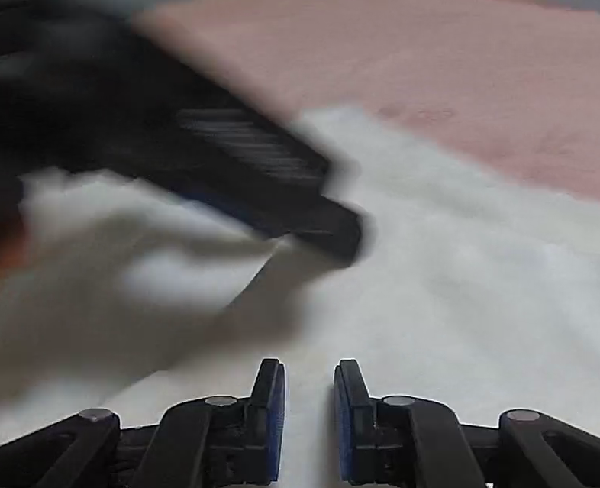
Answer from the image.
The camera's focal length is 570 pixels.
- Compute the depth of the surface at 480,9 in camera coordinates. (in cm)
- ~59.0 centimeters
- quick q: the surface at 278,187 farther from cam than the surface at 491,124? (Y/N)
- N
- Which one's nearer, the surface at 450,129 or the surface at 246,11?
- the surface at 450,129
